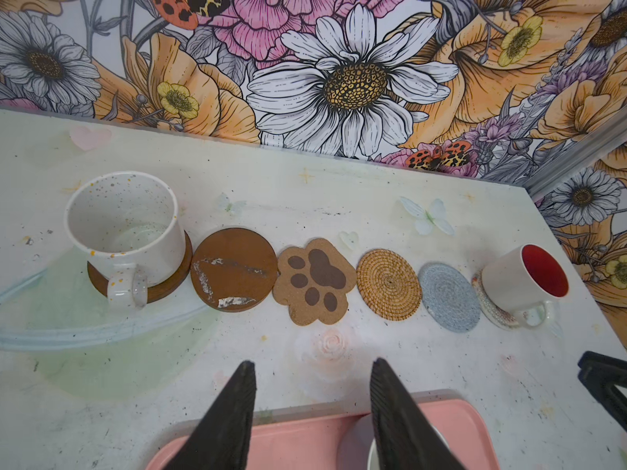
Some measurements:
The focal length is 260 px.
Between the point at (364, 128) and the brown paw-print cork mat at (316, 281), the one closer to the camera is the brown paw-print cork mat at (316, 281).
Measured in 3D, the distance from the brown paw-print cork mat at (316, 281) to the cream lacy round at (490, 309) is 0.299 m.
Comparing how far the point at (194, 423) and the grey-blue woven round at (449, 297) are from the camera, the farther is the grey-blue woven round at (449, 297).
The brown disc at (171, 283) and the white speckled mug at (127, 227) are 0.082 m apart.
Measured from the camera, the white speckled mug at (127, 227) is 0.316 m away.
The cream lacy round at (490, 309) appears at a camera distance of 0.438 m.
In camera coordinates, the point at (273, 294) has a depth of 0.349 m.
